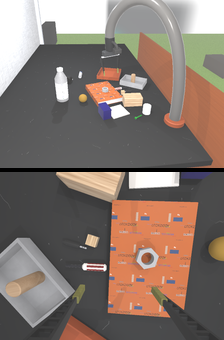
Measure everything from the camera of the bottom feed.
Relative distance to fingertips: is the cylinder or the tray at (39, 294) closer?
[1] the cylinder [2] the tray
Answer: 1
To line the hand up with the block at (94, 183), how far left or right, and how far up or down?
[1] right: 0.033 m and down: 0.138 m [2] left: 0.033 m and up: 0.138 m [3] right: 0.033 m and up: 0.138 m [4] left: 0.033 m and down: 0.138 m
Answer: 2
How far does the screwdriver sit to either side of the jaws?
[1] left: 0.049 m [2] right: 0.049 m
Answer: 1
How far the fingers are from the nut?
[1] 0.095 m [2] 0.209 m [3] 1.004 m [4] 0.458 m
Answer: 1
Along the approach axis only, how far from the fingertips to the block at (94, 183)?
[1] 0.015 m [2] 0.136 m [3] 0.066 m [4] 0.032 m
Answer: 3
What's the remaining forward stroke to the screwdriver?
[1] 0.018 m [2] 0.098 m [3] 0.031 m [4] 0.055 m
Answer: 2
